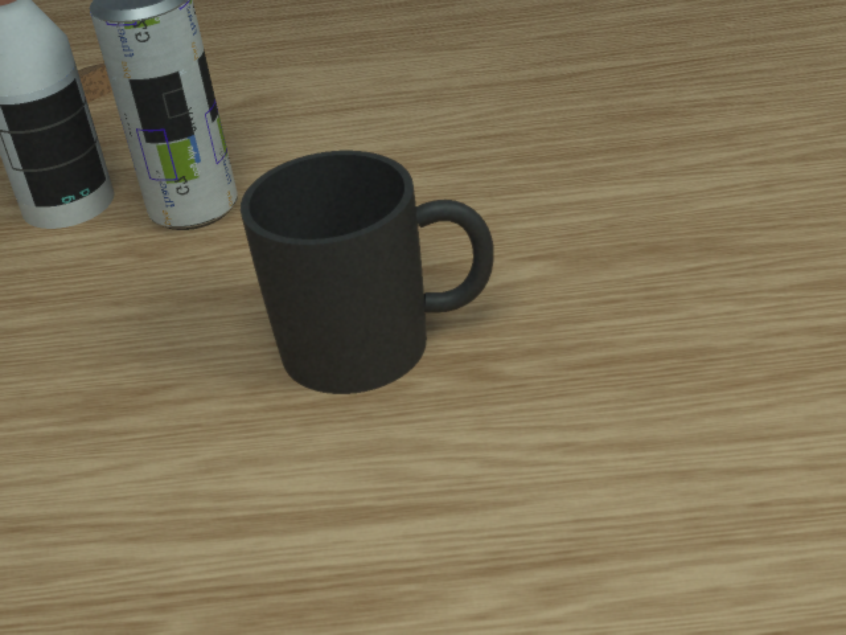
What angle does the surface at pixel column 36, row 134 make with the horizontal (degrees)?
90 deg.

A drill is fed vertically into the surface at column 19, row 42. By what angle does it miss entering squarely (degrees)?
63 deg.

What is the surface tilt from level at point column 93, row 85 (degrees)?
90 deg.

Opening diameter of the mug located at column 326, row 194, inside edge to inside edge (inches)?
2.8 inches.

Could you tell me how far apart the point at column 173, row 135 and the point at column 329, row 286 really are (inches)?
7.1 inches.

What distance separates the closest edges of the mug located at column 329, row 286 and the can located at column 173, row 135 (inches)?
4.3 inches.

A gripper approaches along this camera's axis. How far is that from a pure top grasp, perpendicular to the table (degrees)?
53 deg.

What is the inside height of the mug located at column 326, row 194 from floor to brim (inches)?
3.3 inches.

